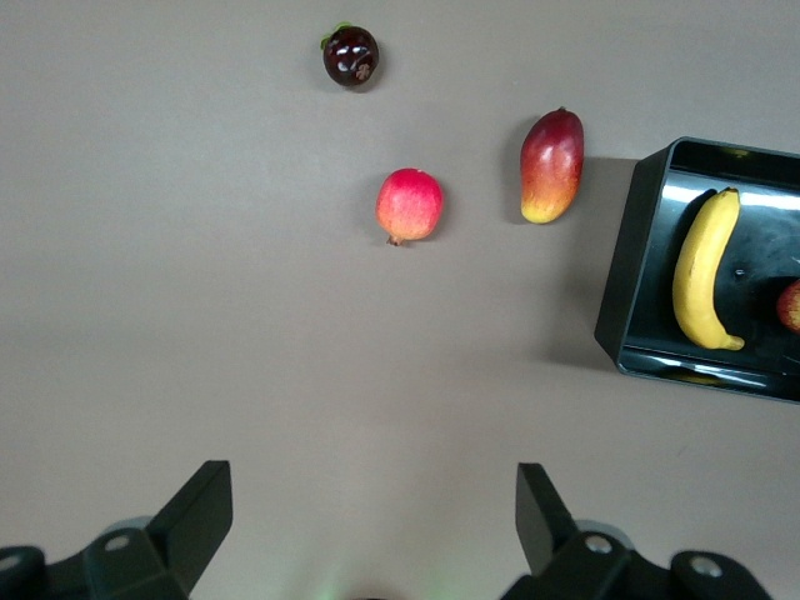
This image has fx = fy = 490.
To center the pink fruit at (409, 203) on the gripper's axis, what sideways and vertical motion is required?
right: 0.6 inches, up: 5.5 inches
